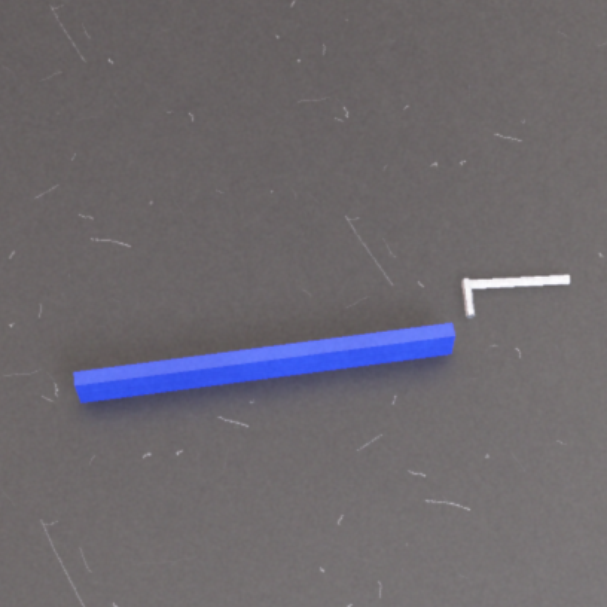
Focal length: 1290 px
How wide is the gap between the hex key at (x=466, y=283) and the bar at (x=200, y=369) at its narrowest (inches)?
0.7 inches
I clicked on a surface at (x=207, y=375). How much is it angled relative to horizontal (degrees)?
89 deg
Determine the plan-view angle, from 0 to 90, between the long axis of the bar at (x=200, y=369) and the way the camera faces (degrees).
82 deg
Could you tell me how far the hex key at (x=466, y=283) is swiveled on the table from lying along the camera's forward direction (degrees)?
87 deg
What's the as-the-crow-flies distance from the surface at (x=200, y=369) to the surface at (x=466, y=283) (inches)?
6.7 inches
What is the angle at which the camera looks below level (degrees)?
61 deg
